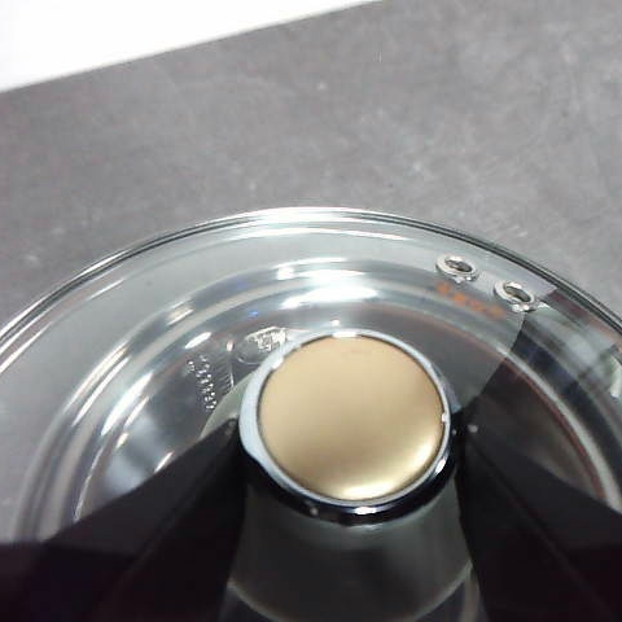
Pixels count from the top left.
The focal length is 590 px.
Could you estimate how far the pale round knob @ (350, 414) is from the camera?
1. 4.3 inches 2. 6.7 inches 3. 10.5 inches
1. 4.3 inches

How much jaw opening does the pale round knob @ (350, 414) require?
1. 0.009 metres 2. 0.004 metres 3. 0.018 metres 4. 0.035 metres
4. 0.035 metres

